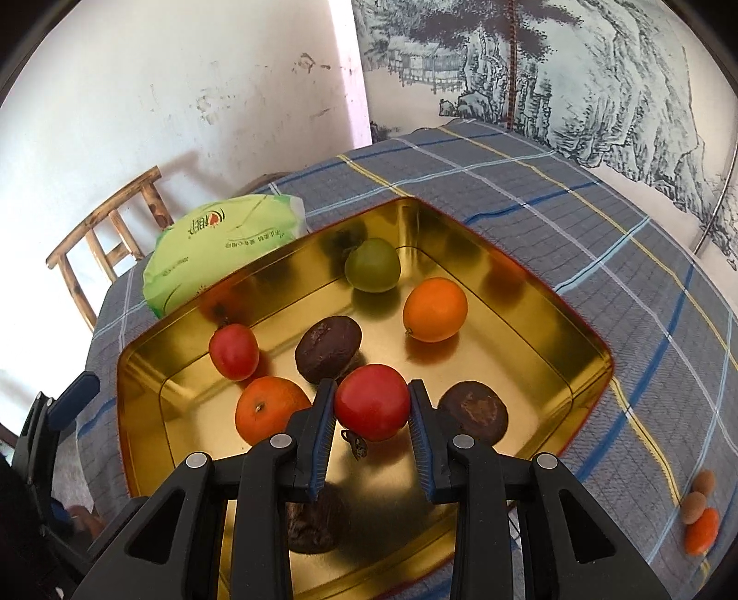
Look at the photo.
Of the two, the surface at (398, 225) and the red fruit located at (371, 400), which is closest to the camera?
the red fruit located at (371, 400)
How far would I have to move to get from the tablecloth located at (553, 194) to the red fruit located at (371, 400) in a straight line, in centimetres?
33.9 centimetres
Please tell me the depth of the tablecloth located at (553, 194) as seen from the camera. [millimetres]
278 millimetres
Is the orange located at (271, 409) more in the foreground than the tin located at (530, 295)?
yep
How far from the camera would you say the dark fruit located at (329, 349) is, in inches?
5.7 inches
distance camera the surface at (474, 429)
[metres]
0.116 metres
